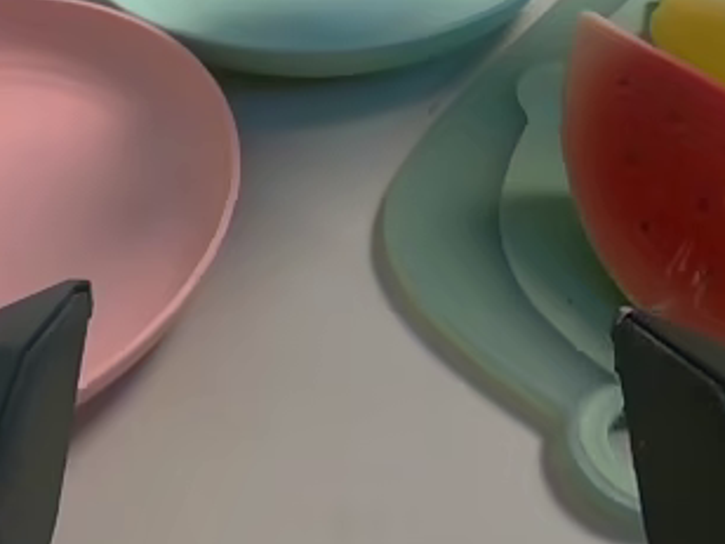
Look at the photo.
The depth of pixel <415, 255> is 27 cm.
In camera coordinates, pixel <114, 257> has a depth of 26 cm.
The distance from the camera to pixel <314, 281> is 27 cm.
Seen from the camera, pixel <509, 286> lies at a depth of 26 cm.
Relative to the camera, pixel <281, 361> sits at a depth of 25 cm.
